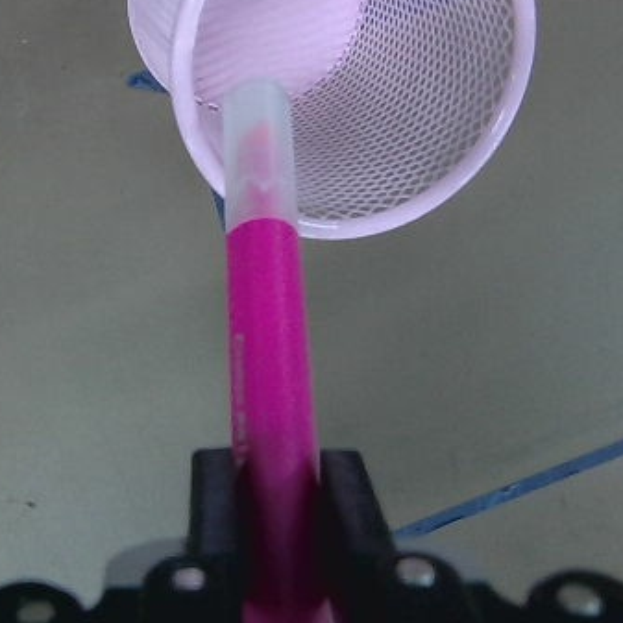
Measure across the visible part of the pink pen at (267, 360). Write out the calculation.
Physical span ≈ 1.4 cm
Edge pixels: (232, 362), (309, 358)
Span in the image = sqrt((309 - 232)^2 + (362 - 358)^2) = 77 px
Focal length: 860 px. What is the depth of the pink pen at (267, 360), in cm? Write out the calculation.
Depth = focal length * physical span / span in the image = 860 * 1.4 / 77 = 15.6 cm
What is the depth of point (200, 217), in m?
0.316
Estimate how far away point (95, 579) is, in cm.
36.8
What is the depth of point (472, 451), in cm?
39.2
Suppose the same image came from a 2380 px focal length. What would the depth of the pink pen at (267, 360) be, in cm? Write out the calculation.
Depth = focal length * physical span / span in the image = 2380 * 1.4 / 77 = 43.3 cm
